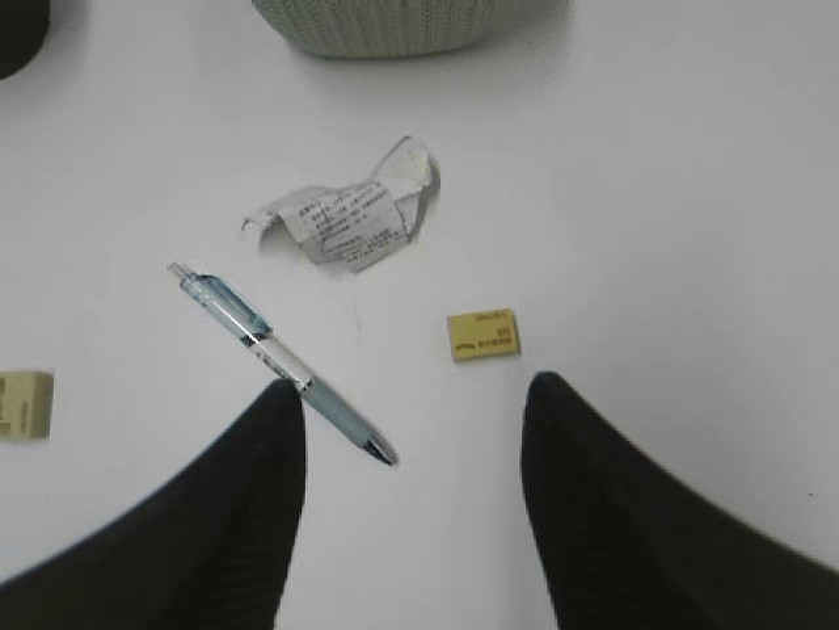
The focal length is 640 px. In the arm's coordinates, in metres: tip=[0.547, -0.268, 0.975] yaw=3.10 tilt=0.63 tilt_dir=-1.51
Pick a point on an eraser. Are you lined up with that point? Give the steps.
Eraser: at (484, 335)
Going straight down, the gripper lands at: (437, 423)
Offset right in the picture ≈ 0.023 m
Offset up in the picture ≈ 0.041 m
Picture right, in the arm's axes = (cos(yaw), sin(yaw)) = (cos(3.10), sin(3.10)) = (-0.999, 0.042)
Picture up, in the arm's axes = (-sin(yaw), cos(yaw)) = (-0.042, -0.999)
Move = offset right * picture right + offset up * picture up = 0.023 * (-0.999, 0.042) + 0.041 * (-0.042, -0.999) = (-0.025, -0.040) m
Target = tip + move = (0.547, -0.268) + (-0.025, -0.040) = (0.522, -0.308) m
Length of the move = sqrt((-0.025)^2 + (-0.040)^2) = 0.047 m
Lined up (within 0.02 m)? 0.047 >= 0.02, so no
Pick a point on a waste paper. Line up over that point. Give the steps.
Waste paper: at (344, 217)
Going straight down, the gripper lands at: (437, 423)
Offset right in the picture ≈ -0.041 m
Offset up in the picture ≈ 0.093 m
Picture right, in the arm's axes = (cos(yaw), sin(yaw)) = (cos(3.10), sin(3.10)) = (-0.999, 0.042)
Picture up, in the arm's axes = (-sin(yaw), cos(yaw)) = (-0.042, -0.999)
Move = offset right * picture right + offset up * picture up = -0.041 * (-0.999, 0.042) + 0.093 * (-0.042, -0.999) = (0.037, -0.095) m
Target = tip + move = (0.547, -0.268) + (0.037, -0.095) = (0.584, -0.363) m
Length of the move = sqrt(0.037^2 + (-0.095)^2) = 0.102 m
Lined up already (within 0.02 m)? 0.102 >= 0.02, so no
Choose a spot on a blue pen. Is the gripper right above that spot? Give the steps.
Blue pen: at (282, 366)
Going straight down, the gripper lands at: (437, 423)
Offset right in the picture ≈ -0.073 m
Offset up in the picture ≈ 0.027 m
Picture right, in the arm's axes = (cos(yaw), sin(yaw)) = (cos(3.10), sin(3.10)) = (-0.999, 0.042)
Picture up, in the arm's axes = (-sin(yaw), cos(yaw)) = (-0.042, -0.999)
Move = offset right * picture right + offset up * picture up = -0.073 * (-0.999, 0.042) + 0.027 * (-0.042, -0.999) = (0.072, -0.030) m
Target = tip + move = (0.547, -0.268) + (0.072, -0.030) = (0.619, -0.298) m
Length of the move = sqrt(0.072^2 + (-0.030)^2) = 0.078 m
Lined up (within 0.02 m)? 0.078 >= 0.02, so no
